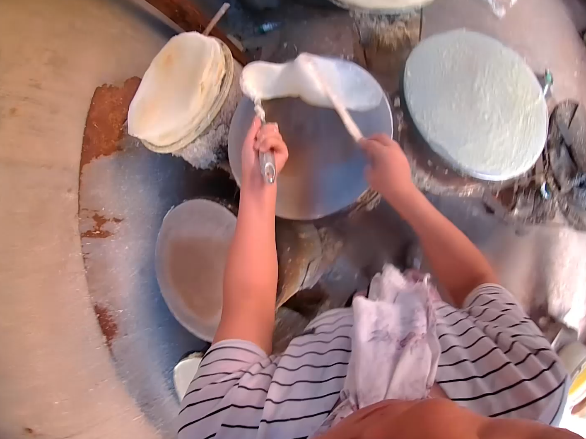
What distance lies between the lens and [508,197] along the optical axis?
77.8 centimetres

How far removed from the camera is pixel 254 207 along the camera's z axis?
0.389 m

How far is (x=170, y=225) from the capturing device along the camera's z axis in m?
0.630

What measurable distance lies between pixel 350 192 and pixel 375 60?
24.84 inches

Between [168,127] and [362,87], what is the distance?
1.651 feet

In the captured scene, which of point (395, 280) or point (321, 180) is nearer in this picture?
point (395, 280)

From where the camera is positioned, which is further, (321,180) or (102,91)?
(102,91)

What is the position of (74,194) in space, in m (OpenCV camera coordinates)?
(-0.749, -0.072, 0.629)

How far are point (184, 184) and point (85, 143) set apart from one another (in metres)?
0.522

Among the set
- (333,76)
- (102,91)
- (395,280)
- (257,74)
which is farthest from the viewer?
(102,91)

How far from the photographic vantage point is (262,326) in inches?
13.10

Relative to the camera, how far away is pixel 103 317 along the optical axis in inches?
25.83

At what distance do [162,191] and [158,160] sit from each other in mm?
134

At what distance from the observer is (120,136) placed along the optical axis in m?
0.773

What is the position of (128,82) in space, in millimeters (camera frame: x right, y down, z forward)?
(-616, -499, 696)

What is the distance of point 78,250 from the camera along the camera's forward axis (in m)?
0.635

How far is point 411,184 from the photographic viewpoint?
376 mm

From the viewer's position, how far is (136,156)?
0.855 m

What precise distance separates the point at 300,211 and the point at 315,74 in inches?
11.73

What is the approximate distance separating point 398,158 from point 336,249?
654 mm

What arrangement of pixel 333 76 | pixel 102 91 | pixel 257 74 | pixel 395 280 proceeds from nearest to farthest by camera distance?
1. pixel 395 280
2. pixel 333 76
3. pixel 257 74
4. pixel 102 91

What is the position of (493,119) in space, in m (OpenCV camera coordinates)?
(0.429, -0.208, 0.387)
